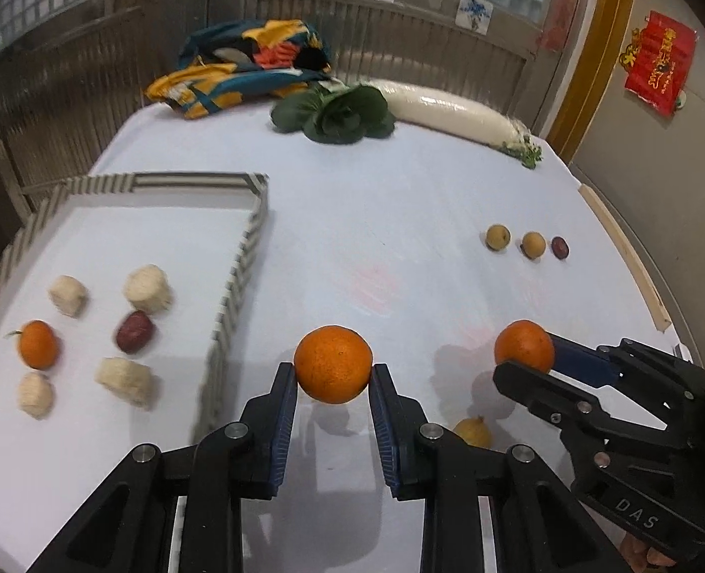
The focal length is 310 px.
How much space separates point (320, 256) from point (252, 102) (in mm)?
368

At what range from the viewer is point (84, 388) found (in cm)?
12.6

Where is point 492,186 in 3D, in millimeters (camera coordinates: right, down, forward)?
(185, -132, 363)

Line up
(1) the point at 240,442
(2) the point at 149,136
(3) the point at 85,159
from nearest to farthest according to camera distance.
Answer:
(1) the point at 240,442
(2) the point at 149,136
(3) the point at 85,159

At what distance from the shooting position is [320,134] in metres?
0.351

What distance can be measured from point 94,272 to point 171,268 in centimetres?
7.2

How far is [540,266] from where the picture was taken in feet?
0.913

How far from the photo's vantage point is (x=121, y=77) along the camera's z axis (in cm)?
42.7

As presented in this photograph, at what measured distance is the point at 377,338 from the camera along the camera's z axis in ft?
0.628

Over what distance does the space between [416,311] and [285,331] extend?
90 mm

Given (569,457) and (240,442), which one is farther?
(569,457)

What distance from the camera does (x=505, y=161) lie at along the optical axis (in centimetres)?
43.7

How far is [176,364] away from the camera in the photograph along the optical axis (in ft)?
0.502

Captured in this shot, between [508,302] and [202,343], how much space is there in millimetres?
231

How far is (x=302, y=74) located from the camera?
40.7 centimetres

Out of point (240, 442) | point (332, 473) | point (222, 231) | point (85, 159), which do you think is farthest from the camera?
point (85, 159)

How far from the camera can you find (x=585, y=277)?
0.290 m

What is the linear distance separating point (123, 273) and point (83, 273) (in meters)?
0.042

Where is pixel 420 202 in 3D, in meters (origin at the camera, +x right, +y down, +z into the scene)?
(0.069, -0.085, 0.298)

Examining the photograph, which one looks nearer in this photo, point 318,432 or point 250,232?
point 318,432

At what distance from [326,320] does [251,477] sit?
134 millimetres

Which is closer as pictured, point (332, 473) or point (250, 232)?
point (332, 473)

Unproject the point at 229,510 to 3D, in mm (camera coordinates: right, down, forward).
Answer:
(-25, 46, 47)
